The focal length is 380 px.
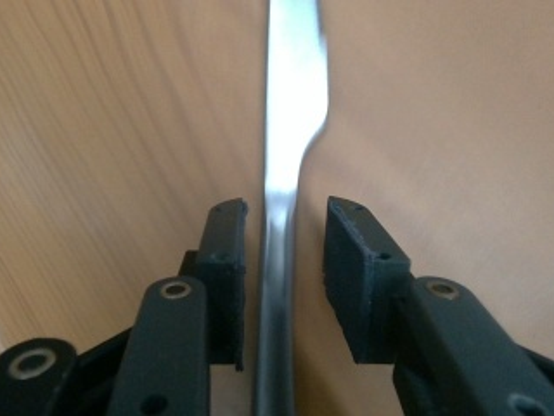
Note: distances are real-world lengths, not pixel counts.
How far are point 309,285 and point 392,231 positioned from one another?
3.2 cm

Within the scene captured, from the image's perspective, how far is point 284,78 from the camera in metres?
0.132

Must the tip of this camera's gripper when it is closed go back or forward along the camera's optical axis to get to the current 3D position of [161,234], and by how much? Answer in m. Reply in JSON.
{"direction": "forward", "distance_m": 0.021}

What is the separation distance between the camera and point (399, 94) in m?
0.128

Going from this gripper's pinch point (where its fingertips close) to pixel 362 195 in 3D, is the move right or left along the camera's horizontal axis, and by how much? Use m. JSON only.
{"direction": "right", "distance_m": 0.027}

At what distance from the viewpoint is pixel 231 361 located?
78 millimetres

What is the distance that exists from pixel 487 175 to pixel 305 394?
0.089 m

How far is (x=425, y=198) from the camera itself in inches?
4.86

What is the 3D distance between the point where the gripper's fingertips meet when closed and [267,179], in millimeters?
24

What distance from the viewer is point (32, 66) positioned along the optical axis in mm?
148

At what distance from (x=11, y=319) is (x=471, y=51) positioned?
192mm

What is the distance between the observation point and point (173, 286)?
0.230 ft

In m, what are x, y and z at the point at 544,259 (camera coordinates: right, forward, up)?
(0.080, 0.118, -0.015)

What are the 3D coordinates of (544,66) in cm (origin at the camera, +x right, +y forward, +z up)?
(8.4, 12.4, 4.4)

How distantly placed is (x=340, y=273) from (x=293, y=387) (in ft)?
0.166

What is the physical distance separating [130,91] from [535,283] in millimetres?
151

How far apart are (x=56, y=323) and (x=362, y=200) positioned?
4.74 inches

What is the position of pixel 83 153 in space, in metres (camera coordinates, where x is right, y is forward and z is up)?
(-0.075, 0.141, 0.021)

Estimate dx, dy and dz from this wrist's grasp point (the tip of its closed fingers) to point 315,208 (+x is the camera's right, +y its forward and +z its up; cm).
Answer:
(1.2, 1.5, 0.6)

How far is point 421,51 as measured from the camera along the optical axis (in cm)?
12.9

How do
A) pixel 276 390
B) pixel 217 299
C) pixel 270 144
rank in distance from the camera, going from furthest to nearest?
1. pixel 270 144
2. pixel 276 390
3. pixel 217 299

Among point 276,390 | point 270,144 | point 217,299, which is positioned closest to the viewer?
point 217,299

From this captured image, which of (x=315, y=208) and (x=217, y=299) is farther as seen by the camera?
(x=315, y=208)

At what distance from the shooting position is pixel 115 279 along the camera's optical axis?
134mm

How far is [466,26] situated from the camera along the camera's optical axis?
12.8cm

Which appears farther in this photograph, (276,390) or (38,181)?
(38,181)

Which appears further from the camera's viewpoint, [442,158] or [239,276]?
[442,158]
